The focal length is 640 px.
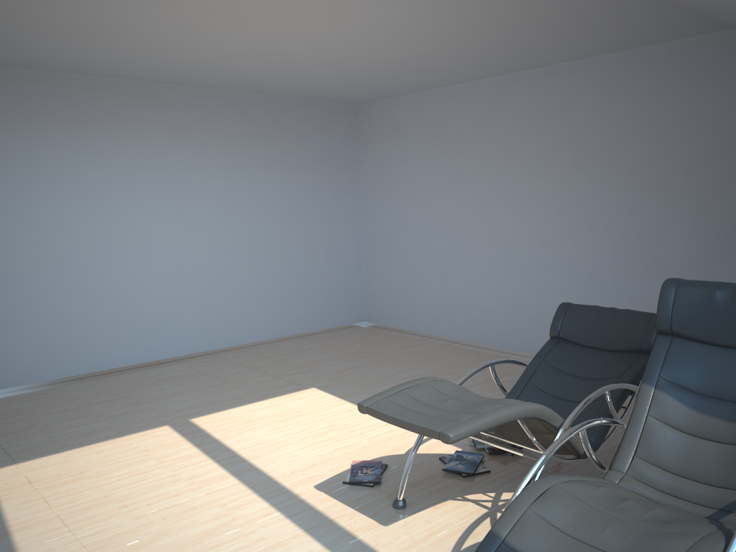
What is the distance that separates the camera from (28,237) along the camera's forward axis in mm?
5897

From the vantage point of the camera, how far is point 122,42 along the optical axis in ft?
16.2

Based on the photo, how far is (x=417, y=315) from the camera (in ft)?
25.9

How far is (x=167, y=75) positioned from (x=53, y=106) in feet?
3.53

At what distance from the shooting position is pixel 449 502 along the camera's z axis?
11.6ft

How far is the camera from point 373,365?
6530 mm

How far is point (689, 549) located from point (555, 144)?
477 cm

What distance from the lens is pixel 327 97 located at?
775cm

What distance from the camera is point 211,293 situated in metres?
7.16

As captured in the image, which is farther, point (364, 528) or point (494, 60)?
point (494, 60)

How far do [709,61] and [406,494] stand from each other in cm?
416

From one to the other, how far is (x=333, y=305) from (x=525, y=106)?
3468 mm

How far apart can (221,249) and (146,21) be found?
3.18 meters

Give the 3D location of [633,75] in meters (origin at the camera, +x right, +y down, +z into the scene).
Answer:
(2.33, -1.75, 5.59)

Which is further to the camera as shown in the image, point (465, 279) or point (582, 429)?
point (465, 279)

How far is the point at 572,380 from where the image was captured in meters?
3.90

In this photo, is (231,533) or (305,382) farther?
(305,382)

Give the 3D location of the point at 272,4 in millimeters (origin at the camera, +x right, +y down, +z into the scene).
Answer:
(-609, -1736, 4077)

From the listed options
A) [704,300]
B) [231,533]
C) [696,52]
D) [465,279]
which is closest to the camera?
[704,300]

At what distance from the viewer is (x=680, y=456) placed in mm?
2818

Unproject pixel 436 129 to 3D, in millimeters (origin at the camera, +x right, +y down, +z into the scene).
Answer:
(795, -1693, 7380)

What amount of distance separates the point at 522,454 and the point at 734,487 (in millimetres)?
908

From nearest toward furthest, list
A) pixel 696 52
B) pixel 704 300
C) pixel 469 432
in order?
pixel 469 432
pixel 704 300
pixel 696 52
